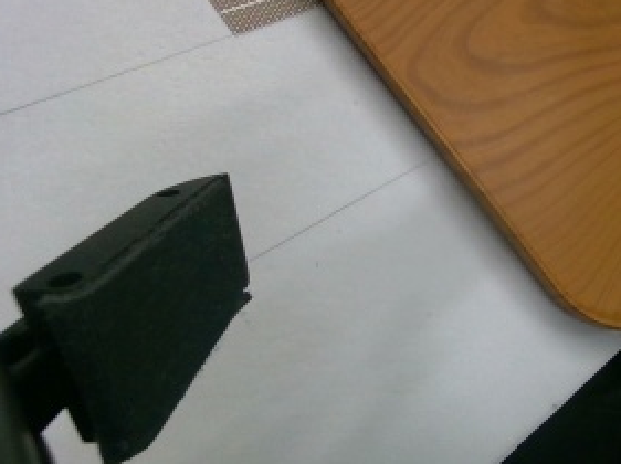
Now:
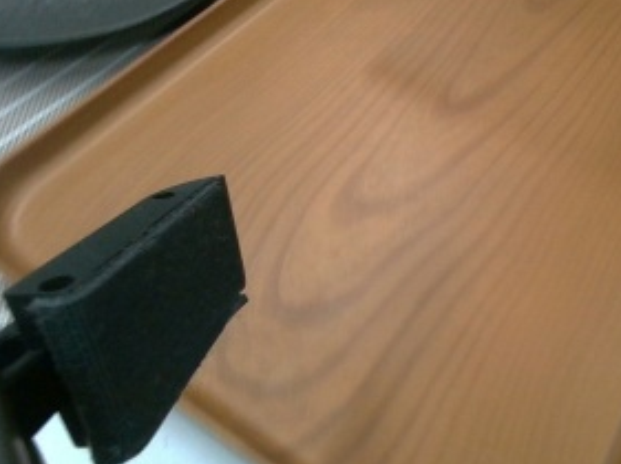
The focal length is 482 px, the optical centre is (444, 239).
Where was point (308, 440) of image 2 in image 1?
[461, 144]
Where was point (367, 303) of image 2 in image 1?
[531, 79]
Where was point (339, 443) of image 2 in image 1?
[483, 155]
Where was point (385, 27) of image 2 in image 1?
out of view
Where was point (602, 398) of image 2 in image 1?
out of view
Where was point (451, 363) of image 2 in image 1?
[584, 145]
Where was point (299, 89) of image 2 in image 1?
out of view
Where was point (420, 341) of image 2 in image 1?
[564, 120]
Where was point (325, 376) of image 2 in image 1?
[486, 110]
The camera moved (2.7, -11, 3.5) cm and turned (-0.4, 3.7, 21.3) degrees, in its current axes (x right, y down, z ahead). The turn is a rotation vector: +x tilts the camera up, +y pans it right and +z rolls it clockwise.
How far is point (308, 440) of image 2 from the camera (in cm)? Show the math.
In image 1: (461, 144)
Lens distortion: small
Corrected for the turn = (461, 144) rotated by (0.4, -3.7, -21.3) degrees = (394, 146)
Parallax in y = 146 − 440 = -294 px
Pixels from centre = 146 − 239 = -93 px
Depth = (focal length × move down − pixels from centre × move ahead) ÷ parallax = (482 × (-11) − (-93) × 3.5) ÷ (-294) = (-5302 − (-325.5)) ÷ (-294) = -4976.5 ÷ (-294) = 16.9 cm
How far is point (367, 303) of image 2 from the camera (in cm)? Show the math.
In image 1: (531, 79)
Lens distortion: small
Corrected for the turn = (531, 79) rotated by (0.4, -3.7, -21.3) degrees = (436, 61)
Parallax in y = 61 − 303 = -242 px
Pixels from centre = 61 − 239 = -178 px
Depth = (focal length × move down − pixels from centre × move ahead) ÷ parallax = (482 × (-11) − (-178) × 3.5) ÷ (-242) = (-5302 − (-623)) ÷ (-242) = -4679 ÷ (-242) = 19.3 cm
